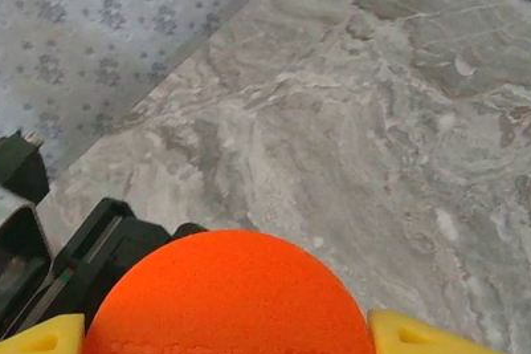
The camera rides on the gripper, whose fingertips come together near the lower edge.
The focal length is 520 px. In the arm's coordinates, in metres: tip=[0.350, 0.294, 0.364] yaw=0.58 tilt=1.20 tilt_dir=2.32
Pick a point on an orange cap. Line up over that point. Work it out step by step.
Orange cap: pixel (227, 353)
Where the gripper would land: (224, 345)
Offset right in the image: about 0.006 m
Offset up in the image: about -0.007 m
Image right, in the arm's axes = (cos(yaw), sin(yaw)) = (cos(0.58), sin(0.58)) = (0.836, 0.548)
Image up, in the arm's axes = (-sin(yaw), cos(yaw)) = (-0.548, 0.836)
Move = offset right * image right + offset up * image up = 0.006 * (0.836, 0.548) + (-0.007) * (-0.548, 0.836) = (0.009, -0.003) m
Goal = tip + move = (0.350, 0.294) + (0.009, -0.003) = (0.359, 0.291) m
Length of the move = sqrt(0.009^2 + (-0.003)^2) = 0.009 m
Lined up already (within 0.02 m)? 0.009 < 0.02, so yes
